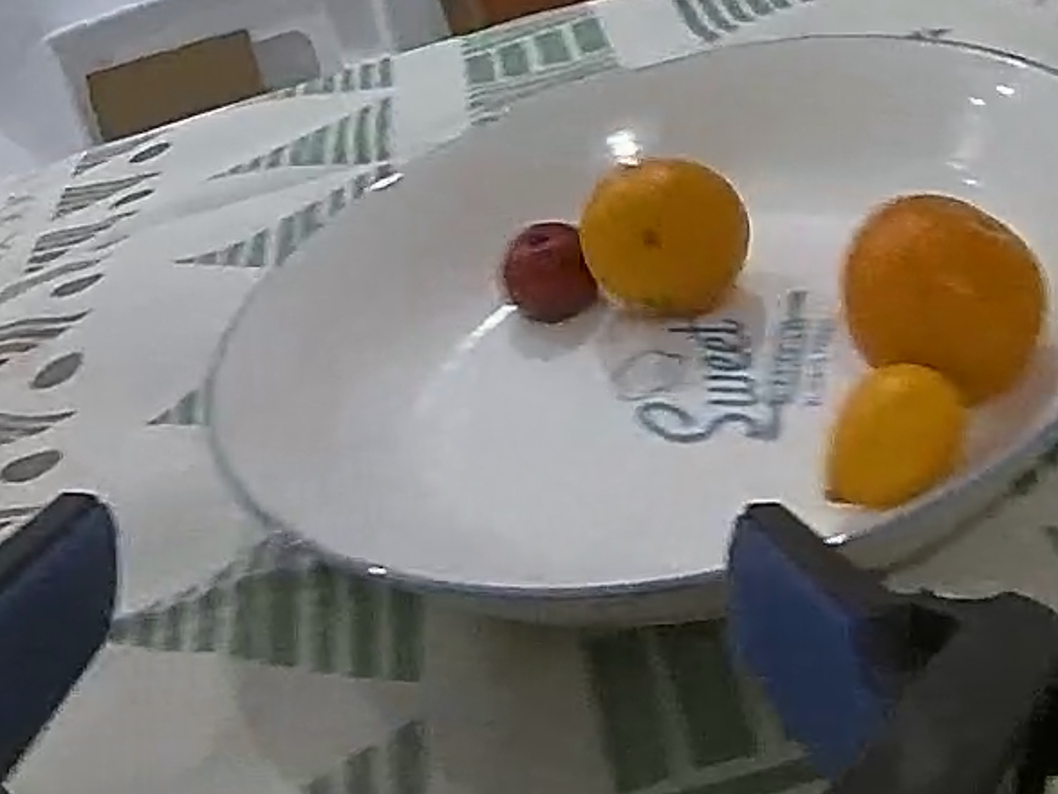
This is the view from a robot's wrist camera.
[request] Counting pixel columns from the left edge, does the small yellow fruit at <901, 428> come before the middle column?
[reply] no
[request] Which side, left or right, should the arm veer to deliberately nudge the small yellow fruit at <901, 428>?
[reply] right
